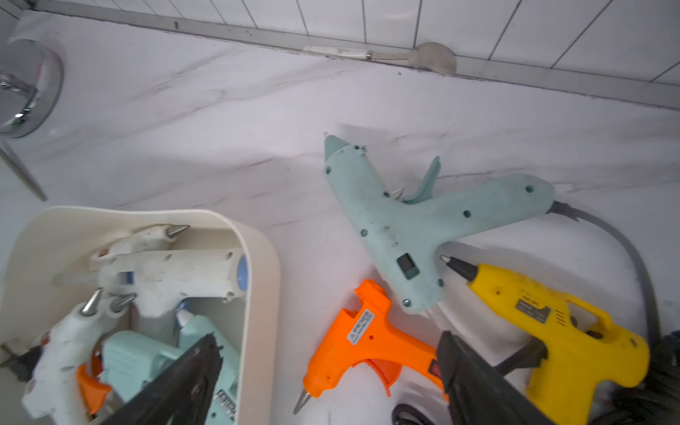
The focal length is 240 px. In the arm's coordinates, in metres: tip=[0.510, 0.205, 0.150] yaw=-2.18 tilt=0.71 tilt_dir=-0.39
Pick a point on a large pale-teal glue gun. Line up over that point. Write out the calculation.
Large pale-teal glue gun: pixel (401, 224)
Where the gripper would land: (358, 306)
Error right in the picture ≈ 0.037 m
Error up in the picture ≈ 0.062 m
Picture right, in the arm's axes = (cos(yaw), sin(yaw)) = (cos(-2.18), sin(-2.18)) = (-0.572, -0.820)
Picture up, in the arm's axes = (-sin(yaw), cos(yaw)) = (0.820, -0.572)
Move = error right × picture right + error up × picture up = 0.037 × (-0.572, -0.820) + 0.062 × (0.820, -0.572) = (0.030, -0.066) m
New position = tip + move = (0.510, 0.205) + (0.030, -0.066) = (0.540, 0.139) m
Length of the move = √(0.030² + (-0.066)²) = 0.072 m
Lined up already (within 0.02 m)? 0.072 ≥ 0.02, so no
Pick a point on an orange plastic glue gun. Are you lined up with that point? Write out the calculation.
Orange plastic glue gun: pixel (367, 345)
Where the gripper would land: (358, 306)
Error right in the picture ≈ 0.007 m
Error up in the picture ≈ -0.028 m
Picture right, in the arm's axes = (cos(yaw), sin(yaw)) = (cos(-2.18), sin(-2.18)) = (-0.572, -0.820)
Picture up, in the arm's axes = (-sin(yaw), cos(yaw)) = (0.820, -0.572)
Move = error right × picture right + error up × picture up = 0.007 × (-0.572, -0.820) + (-0.028) × (0.820, -0.572) = (-0.027, 0.010) m
New position = tip + move = (0.510, 0.205) + (-0.027, 0.010) = (0.483, 0.215) m
Length of the move = √((-0.027)² + 0.010²) = 0.029 m
Lined up (within 0.02 m)? 0.029 ≥ 0.02, so no
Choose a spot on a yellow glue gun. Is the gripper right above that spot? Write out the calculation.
Yellow glue gun: pixel (552, 316)
Where the gripper would land: (358, 306)
Error right in the picture ≈ 0.139 m
Error up in the picture ≈ 0.000 m
Picture right, in the arm's axes = (cos(yaw), sin(yaw)) = (cos(-2.18), sin(-2.18)) = (-0.572, -0.820)
Picture up, in the arm's axes = (-sin(yaw), cos(yaw)) = (0.820, -0.572)
Move = error right × picture right + error up × picture up = 0.139 × (-0.572, -0.820) + 0.000 × (0.820, -0.572) = (-0.080, -0.114) m
New position = tip + move = (0.510, 0.205) + (-0.080, -0.114) = (0.430, 0.091) m
Length of the move = √((-0.080)² + (-0.114)²) = 0.139 m
Lined up (within 0.02 m)? 0.139 ≥ 0.02, so no
